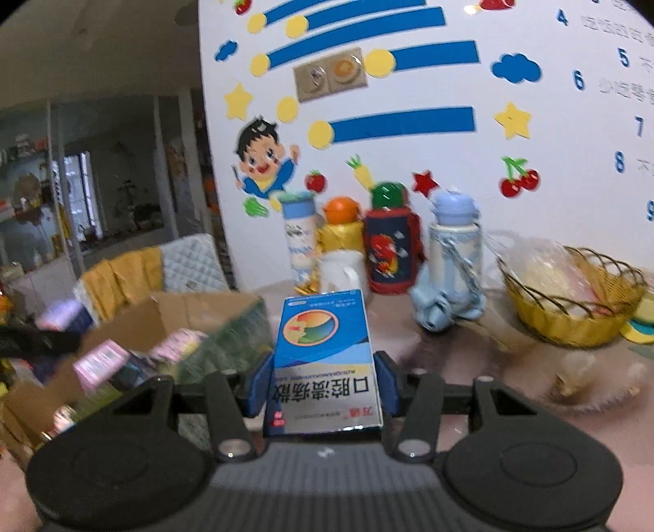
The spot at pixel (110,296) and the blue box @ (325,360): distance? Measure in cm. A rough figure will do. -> About 63 cm
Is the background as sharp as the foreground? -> No, it's a bit softer
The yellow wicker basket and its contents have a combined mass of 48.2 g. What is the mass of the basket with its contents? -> 48.2 g
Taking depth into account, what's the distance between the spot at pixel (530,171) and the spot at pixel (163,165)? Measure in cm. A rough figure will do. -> About 318 cm
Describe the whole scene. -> A table holds a blue and white box between black gripper jaws, with colorful drink bottles, a white mug and a yellow wicker basket behind it. An open cardboard box of packages sits on the left. A white wall panel with cartoon and fruit stickers stands at the back, and a room with shelves and a window is visible to the left.
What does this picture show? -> A black gripper is at a blue and white box on a cluttered table with bottles, a mug and a basket.
